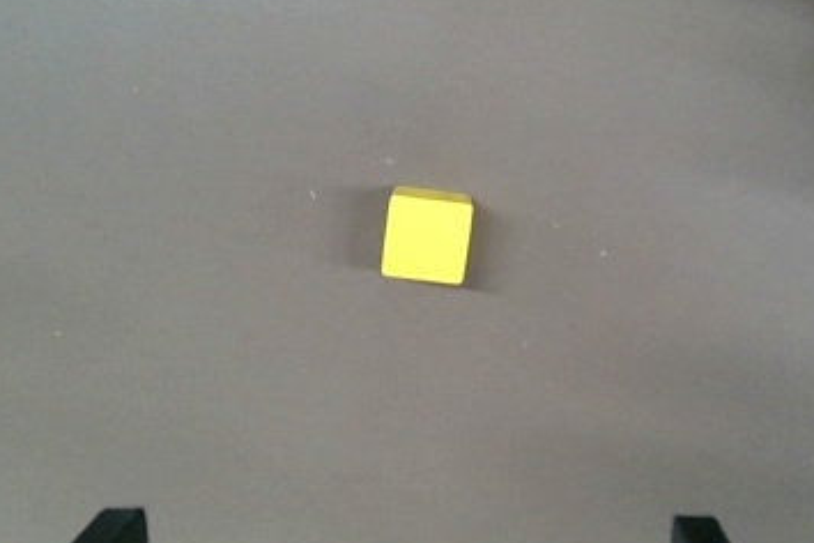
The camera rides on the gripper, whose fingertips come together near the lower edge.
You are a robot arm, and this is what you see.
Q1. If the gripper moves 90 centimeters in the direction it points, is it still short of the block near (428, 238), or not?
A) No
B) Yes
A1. A) No

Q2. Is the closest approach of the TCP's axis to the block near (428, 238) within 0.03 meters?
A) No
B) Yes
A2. B) Yes

